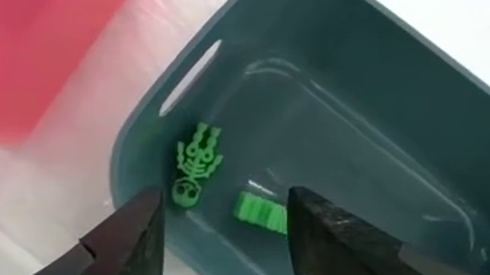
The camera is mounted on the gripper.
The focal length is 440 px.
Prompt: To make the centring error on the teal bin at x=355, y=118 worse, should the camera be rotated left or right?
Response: Left.

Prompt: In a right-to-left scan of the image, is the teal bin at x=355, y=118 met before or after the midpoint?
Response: Before.

